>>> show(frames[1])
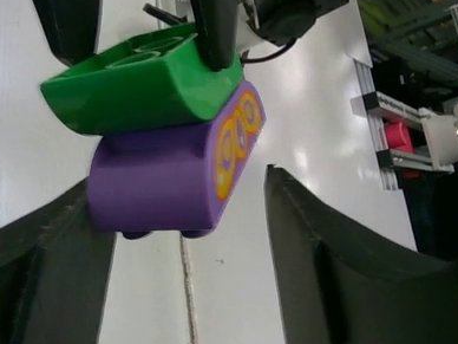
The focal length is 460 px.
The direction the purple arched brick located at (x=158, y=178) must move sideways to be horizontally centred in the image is right.
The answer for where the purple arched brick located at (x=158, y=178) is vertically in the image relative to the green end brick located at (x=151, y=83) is down.
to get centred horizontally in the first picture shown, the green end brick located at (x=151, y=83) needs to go right.
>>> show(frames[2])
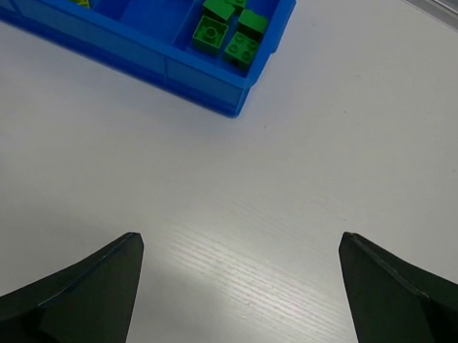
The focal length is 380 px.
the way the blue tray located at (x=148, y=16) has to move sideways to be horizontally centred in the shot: right.
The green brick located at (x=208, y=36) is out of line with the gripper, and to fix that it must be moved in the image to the right.
